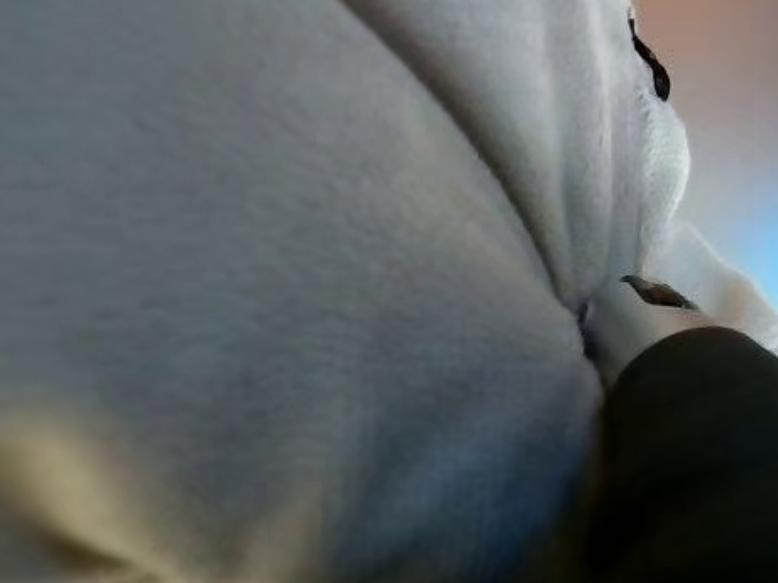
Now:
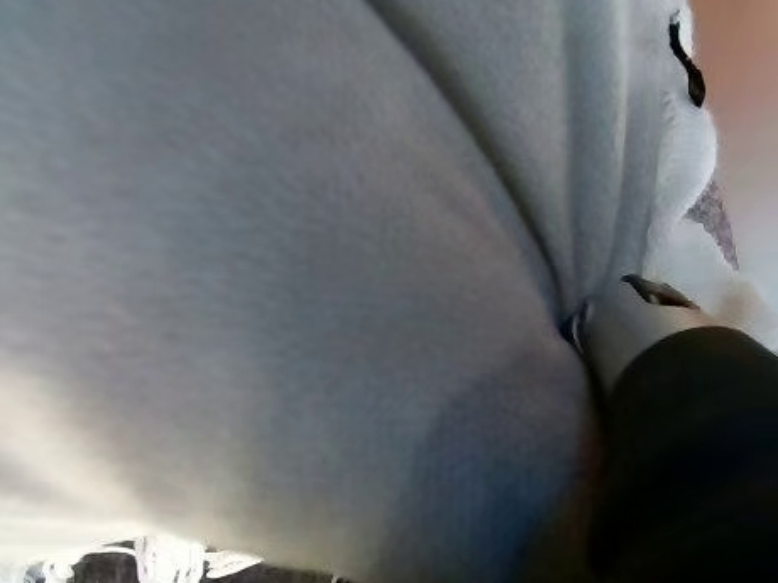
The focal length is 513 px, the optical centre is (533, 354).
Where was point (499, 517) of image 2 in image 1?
moved
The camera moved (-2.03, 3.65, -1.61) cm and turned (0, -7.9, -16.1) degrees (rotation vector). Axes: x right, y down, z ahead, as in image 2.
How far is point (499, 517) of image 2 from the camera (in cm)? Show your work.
In image 1: it moved, so can't triangulate
Depth by eye ≈ 6.6 cm
